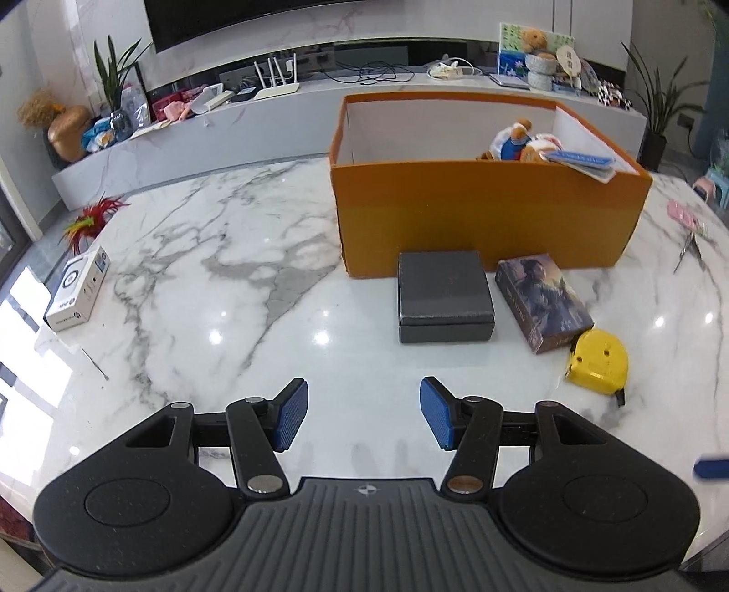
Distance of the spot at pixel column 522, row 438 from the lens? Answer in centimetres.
About 8.9 cm.
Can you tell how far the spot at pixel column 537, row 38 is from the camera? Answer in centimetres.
Around 100.9 cm.
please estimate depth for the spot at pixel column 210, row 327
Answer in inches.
Estimated at 11.6 in.
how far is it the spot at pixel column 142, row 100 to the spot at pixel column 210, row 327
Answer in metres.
That's roughly 1.858 m.
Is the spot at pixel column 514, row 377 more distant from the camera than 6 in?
Yes.
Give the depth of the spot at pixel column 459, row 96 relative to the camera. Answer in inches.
14.1 in or so.
